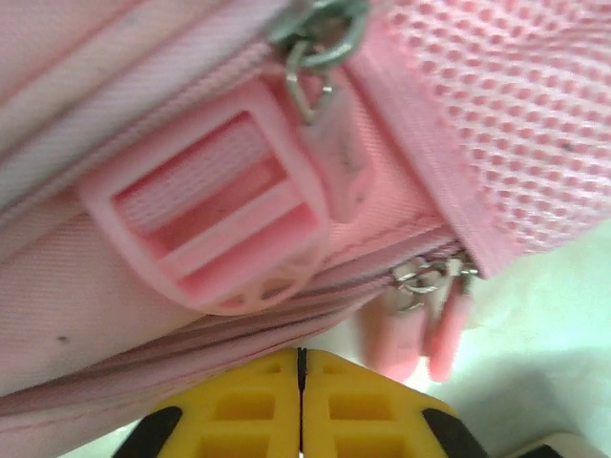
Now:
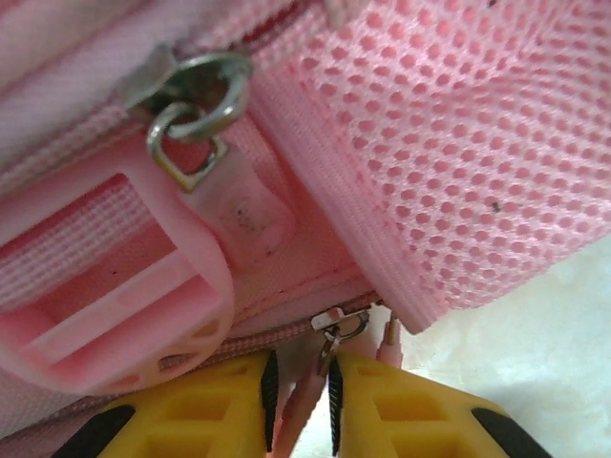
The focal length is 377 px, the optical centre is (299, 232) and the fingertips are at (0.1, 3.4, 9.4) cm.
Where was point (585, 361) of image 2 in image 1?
out of view
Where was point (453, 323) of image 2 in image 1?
[514, 282]
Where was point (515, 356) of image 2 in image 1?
[574, 320]
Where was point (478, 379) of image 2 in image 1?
[537, 341]
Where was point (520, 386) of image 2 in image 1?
[579, 352]
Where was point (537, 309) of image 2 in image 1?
[596, 273]
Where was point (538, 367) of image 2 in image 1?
[598, 332]
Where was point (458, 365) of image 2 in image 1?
[517, 327]
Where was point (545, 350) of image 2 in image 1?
[604, 315]
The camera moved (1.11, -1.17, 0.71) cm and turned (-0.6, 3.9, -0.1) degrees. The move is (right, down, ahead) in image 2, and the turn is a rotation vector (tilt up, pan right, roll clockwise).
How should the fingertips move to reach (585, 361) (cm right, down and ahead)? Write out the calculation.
Match in image 1: out of view, so can't triangulate
Depth ≈ 12.2 cm
Right of the camera = (x - centre x) · depth / focal length = (585 - 299) · 12.2 / 377 = 9.3 cm
Down from the camera = (y - centre y) · depth / focal length = (361 - 232) · 12.2 / 377 = 4.2 cm
Offset = (right, down, depth) - fingertips = (9.3, 4.2, 12.2) - (0.1, 3.4, 9.4) = (9.2, 0.8, 2.8) cm
Between the fingers? no
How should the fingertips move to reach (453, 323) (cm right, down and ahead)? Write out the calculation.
Match in image 1: (514, 282)
Lens distortion: small
Without the rotation = (514, 282) rotated by (0.6, -3.9, 0.1) degrees = (481, 277)
Disparity in y = 277 - 323 = -46 px
Pixels from centre = 277 - 232 = 45 px
Depth = (focal length · move down - pixels from centre · move ahead) / disparity = (377 · (-1.17) - 45 · 0.71) / (-46) = (-441.09 - 31.95) / (-46) = -473.04 / (-46) = 10.3 cm
Right of the camera = (x - centre x) · depth / focal length = (453 - 299) · 10.3 / 377 = 4.2 cm
Down from the camera = (y - centre y) · depth / focal length = (323 - 232) · 10.3 / 377 = 2.5 cm
Offset = (right, down, depth) - fingertips = (4.2, 2.5, 10.3) - (0.1, 3.4, 9.4) = (4.1, -0.9, 0.9) cm
Between the fingers? maybe
